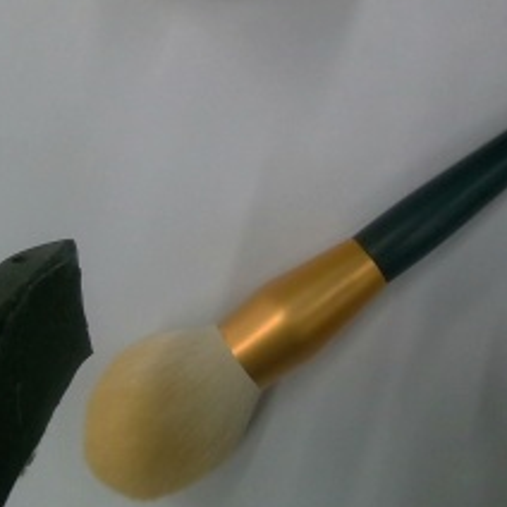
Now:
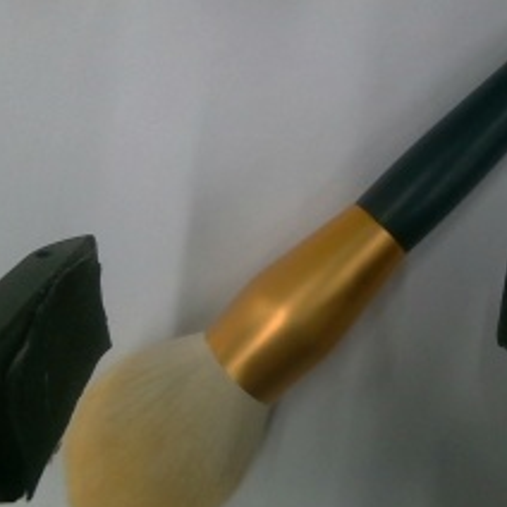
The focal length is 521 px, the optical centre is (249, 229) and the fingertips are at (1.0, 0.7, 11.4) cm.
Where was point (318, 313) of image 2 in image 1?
[311, 317]
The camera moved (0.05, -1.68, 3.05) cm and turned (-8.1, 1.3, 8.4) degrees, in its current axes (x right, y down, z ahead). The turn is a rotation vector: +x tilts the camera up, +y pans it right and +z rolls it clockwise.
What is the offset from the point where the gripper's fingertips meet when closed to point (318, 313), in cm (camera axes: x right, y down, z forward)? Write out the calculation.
Match in image 1: (311, 317)
Lens distortion: small
Without the rotation = (311, 317) rotated by (8.1, -1.3, -8.4) degrees = (305, 234)
Shift in y = 234 − 313 = -79 px
Pixels from centre = 234 − 229 = 5 px
Depth = (focal length × move down − pixels from centre × move ahead) / shift = (521 × (-1.68) − 5 × 3.05) / (-79) = (-875.28 − 15.25) / (-79) = -890.53 / (-79) = 11.3 cm
Right of the camera = (x − centre x) × depth / focal length = (318 − 249) × 11.3 / 521 = 1.5 cm
Down from the camera = (y − centre y) × depth / focal length = (313 − 229) × 11.3 / 521 = 1.8 cm
Offset = (right, down, depth) − fingertips = (1.5, 1.8, 11.3) − (1.0, 0.7, 11.4) = (0.5, 1.1, -0.1) cm
Would the fingertips close on that exact spot? maybe
